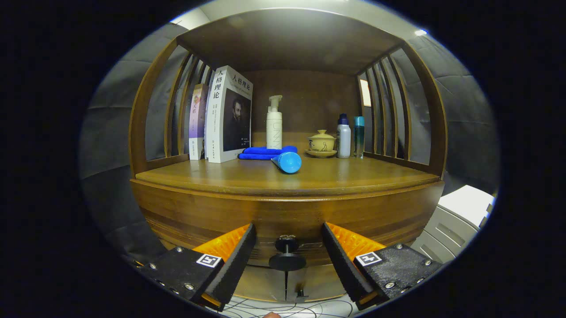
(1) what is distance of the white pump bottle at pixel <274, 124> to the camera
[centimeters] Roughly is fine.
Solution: around 37 cm
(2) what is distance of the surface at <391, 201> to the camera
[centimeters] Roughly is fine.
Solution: around 13 cm
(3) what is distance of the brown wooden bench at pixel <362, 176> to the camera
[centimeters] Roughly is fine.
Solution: around 18 cm
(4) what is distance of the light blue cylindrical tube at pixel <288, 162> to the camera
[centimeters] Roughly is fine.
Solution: around 20 cm
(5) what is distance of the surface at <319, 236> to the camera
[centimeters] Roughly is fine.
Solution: around 14 cm
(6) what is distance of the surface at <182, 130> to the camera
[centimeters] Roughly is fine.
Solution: around 28 cm
